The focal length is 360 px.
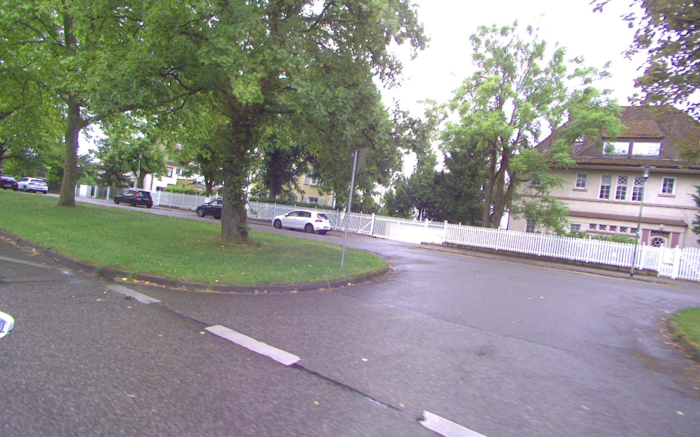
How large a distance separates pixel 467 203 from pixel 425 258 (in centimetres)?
1634

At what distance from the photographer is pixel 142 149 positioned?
3934 cm

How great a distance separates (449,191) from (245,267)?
23.7 meters

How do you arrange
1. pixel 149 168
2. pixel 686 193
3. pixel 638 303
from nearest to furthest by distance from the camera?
pixel 638 303 → pixel 686 193 → pixel 149 168

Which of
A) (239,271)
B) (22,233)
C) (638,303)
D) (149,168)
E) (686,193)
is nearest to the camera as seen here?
(239,271)

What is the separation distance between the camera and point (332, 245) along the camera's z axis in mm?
15074

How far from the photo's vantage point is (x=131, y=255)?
8.14 m

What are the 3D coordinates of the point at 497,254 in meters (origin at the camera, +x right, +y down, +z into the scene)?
(9.03, 1.58, 22.24)

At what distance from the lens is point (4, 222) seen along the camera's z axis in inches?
464

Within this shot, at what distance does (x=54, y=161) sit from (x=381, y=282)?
189 feet

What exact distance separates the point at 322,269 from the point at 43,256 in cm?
638

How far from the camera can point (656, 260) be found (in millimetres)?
19339

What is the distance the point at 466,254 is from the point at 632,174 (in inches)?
592

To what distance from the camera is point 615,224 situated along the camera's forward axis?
2537 cm

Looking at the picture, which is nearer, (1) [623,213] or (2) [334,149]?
(2) [334,149]

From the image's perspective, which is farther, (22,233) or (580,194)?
(580,194)

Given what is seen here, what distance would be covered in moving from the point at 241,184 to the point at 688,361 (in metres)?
10.7

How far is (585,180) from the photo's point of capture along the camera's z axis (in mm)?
27343

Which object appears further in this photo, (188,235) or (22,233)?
(188,235)

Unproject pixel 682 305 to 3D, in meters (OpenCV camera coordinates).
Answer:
(9.05, 2.02, 9.83)

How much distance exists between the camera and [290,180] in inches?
1402

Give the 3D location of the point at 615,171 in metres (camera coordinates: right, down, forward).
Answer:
(18.82, -3.92, 25.69)

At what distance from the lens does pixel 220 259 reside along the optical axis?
907 centimetres
